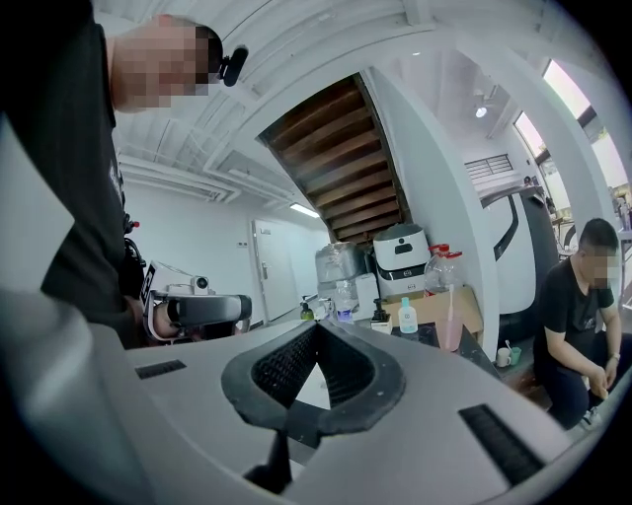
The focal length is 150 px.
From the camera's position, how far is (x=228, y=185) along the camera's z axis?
78.50 inches

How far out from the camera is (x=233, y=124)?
114.5 centimetres

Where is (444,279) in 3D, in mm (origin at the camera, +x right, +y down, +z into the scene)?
(752, 188, 717)

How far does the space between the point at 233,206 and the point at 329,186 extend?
1758 millimetres

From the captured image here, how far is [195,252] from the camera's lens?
69.63 inches

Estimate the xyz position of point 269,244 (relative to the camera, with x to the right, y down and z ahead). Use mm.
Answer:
(-1021, -81, 3001)

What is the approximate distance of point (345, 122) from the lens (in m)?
1.32

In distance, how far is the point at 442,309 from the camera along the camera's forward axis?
24.82 inches

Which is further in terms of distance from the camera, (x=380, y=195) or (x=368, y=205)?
(x=368, y=205)

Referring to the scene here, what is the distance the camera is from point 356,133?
1.46 m

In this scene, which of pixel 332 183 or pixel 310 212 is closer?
pixel 332 183

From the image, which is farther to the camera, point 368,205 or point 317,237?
point 317,237

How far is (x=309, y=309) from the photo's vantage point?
0.65m

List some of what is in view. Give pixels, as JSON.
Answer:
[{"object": "cup", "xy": [449, 332]}]

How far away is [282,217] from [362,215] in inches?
78.64

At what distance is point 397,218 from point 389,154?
108.5 cm

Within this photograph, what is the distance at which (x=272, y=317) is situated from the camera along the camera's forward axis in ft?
8.59

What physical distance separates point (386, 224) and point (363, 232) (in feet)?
1.35
